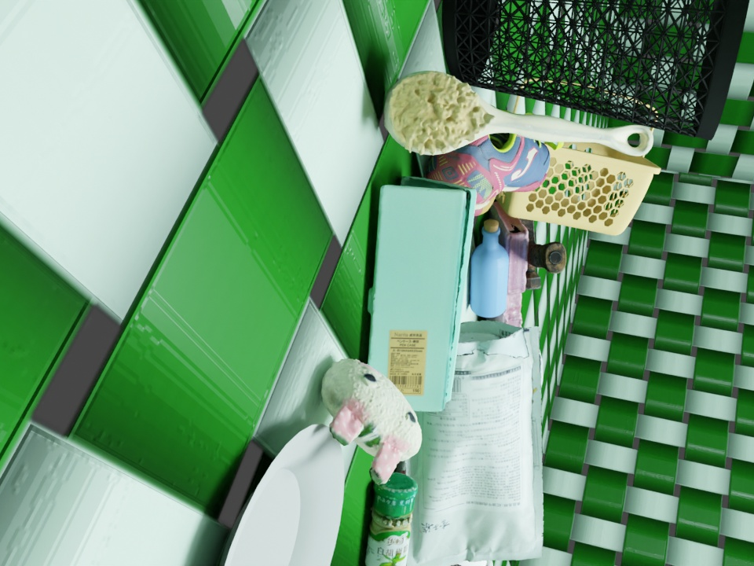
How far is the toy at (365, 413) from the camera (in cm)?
51.4
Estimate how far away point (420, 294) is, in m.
0.533
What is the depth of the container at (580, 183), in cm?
90.0
